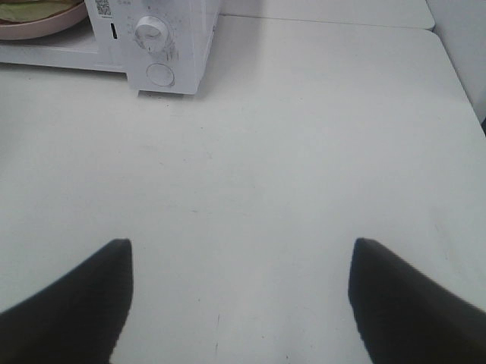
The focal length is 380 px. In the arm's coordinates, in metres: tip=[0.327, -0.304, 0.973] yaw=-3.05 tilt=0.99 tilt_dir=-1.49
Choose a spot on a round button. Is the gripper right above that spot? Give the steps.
Round button: pixel (159, 73)
Spot straight below the gripper: below the image
Offset right in the image ≈ -0.098 m
Offset up in the image ≈ 0.346 m
Image right, in the arm's axes = (cos(yaw), sin(yaw)) = (cos(-3.05), sin(-3.05)) = (-0.996, -0.091)
Image up, in the arm's axes = (-sin(yaw), cos(yaw)) = (0.091, -0.996)
Move = offset right × image right + offset up × image up = -0.098 × (-0.996, -0.091) + 0.346 × (0.091, -0.996) = (0.129, -0.336) m
Target = tip + move = (0.327, -0.304) + (0.129, -0.336) = (0.456, -0.640) m
Length of the move = √(0.129² + (-0.336)²) = 0.360 m
Lined up (within 0.02 m)? 0.360 ≥ 0.02, so no
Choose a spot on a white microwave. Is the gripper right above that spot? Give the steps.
White microwave: pixel (154, 41)
Spot straight below the gripper: below the image
Offset right in the image ≈ -0.094 m
Offset up in the image ≈ 0.333 m
Image right, in the arm's axes = (cos(yaw), sin(yaw)) = (cos(-3.05), sin(-3.05)) = (-0.996, -0.091)
Image up, in the arm's axes = (-sin(yaw), cos(yaw)) = (0.091, -0.996)
Move = offset right × image right + offset up × image up = -0.094 × (-0.996, -0.091) + 0.333 × (0.091, -0.996) = (0.124, -0.323) m
Target = tip + move = (0.327, -0.304) + (0.124, -0.323) = (0.451, -0.627) m
Length of the move = √(0.124² + (-0.323)²) = 0.346 m
Lined up (within 0.02 m)? 0.346 ≥ 0.02, so no
